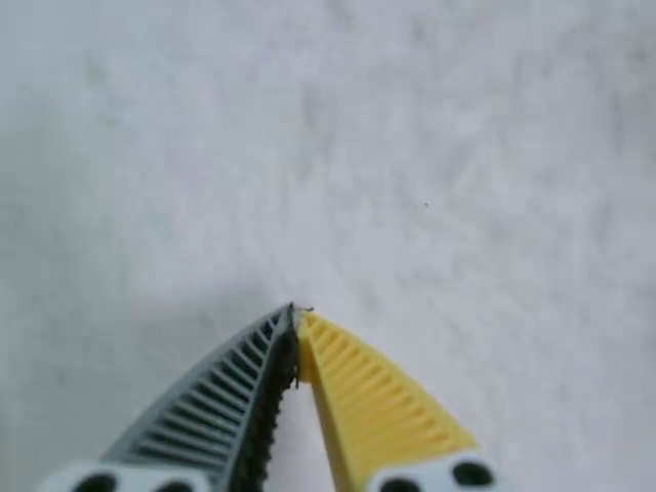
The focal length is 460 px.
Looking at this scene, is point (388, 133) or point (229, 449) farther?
point (388, 133)

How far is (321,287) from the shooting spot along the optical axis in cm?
14.1

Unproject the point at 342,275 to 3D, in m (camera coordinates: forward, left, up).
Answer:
(0.141, -0.004, -0.009)

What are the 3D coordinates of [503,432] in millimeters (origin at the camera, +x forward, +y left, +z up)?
(132, -49, -53)

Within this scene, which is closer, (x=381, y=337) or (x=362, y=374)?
(x=362, y=374)

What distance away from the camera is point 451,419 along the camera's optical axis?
89mm

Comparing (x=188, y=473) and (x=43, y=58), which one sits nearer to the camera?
(x=188, y=473)

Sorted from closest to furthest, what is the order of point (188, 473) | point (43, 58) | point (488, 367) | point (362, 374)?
point (188, 473), point (362, 374), point (488, 367), point (43, 58)

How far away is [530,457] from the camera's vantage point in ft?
0.430

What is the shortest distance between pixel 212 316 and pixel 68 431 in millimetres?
55

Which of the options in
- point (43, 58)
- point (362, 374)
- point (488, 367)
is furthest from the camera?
point (43, 58)

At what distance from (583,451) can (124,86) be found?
0.178 meters

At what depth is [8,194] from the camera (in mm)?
150

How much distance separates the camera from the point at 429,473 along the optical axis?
0.073 meters

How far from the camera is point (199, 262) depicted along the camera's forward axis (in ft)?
0.471

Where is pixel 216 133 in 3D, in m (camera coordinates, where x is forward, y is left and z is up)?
(0.149, 0.036, 0.036)

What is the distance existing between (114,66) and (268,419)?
0.414 ft

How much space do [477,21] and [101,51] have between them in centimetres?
12.3

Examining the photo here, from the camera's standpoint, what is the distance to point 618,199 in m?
0.139

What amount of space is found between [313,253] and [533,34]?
0.098 meters

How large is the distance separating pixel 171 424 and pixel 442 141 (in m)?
0.109

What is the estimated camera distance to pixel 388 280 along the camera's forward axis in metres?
0.140

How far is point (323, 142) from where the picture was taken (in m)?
0.146
